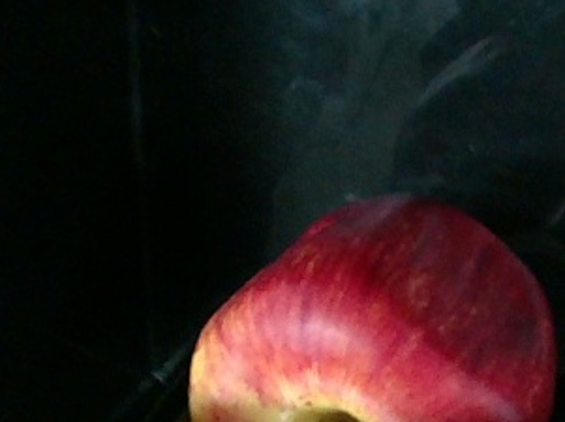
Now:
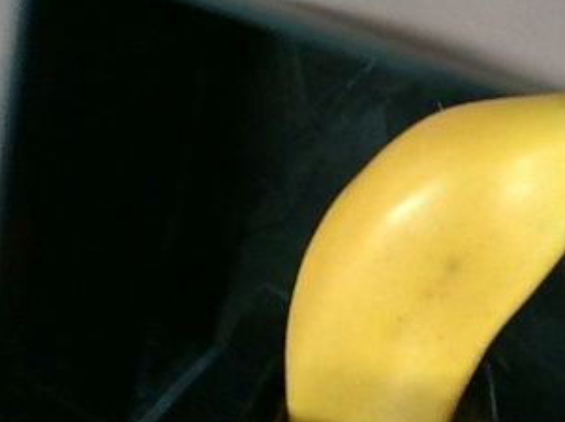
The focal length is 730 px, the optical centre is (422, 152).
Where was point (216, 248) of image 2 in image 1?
[188, 121]
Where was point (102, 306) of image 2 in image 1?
[30, 213]
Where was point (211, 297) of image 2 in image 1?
[197, 189]
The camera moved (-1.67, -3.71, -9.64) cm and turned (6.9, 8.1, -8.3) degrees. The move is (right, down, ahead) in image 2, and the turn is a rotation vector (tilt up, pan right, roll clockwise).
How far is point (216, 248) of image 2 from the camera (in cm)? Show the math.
Match in image 1: (188, 121)
Lens distortion: small
With the camera's turn undone = (188, 121) rotated by (-6.9, -8.1, 8.3) degrees = (69, 166)
Disparity in x = 69 - 216 = -147 px
Pixels from centre = 69 - 422 = -353 px
Depth = (focal length · move right - pixels from centre · move ahead) / disparity = (730 · (-1.67) - (-353) · (-9.64)) / (-147) = (-1219.1 - 3402.92) / (-147) = -4622.02 / (-147) = 31.4 cm
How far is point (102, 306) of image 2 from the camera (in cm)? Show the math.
Match in image 1: (30, 213)
Lens distortion: small
With the camera's turn undone = (30, 213) rotated by (-6.9, -8.1, 8.3) degrees = (-134, 241)
Disparity in x = -134 - 102 = -236 px
Pixels from centre = -134 - 422 = -556 px
Depth = (focal length · move right - pixels from centre · move ahead) / disparity = (730 · (-1.67) - (-556) · (-9.64)) / (-236) = (-1219.1 - 5359.84) / (-236) = -6578.94 / (-236) = 27.9 cm
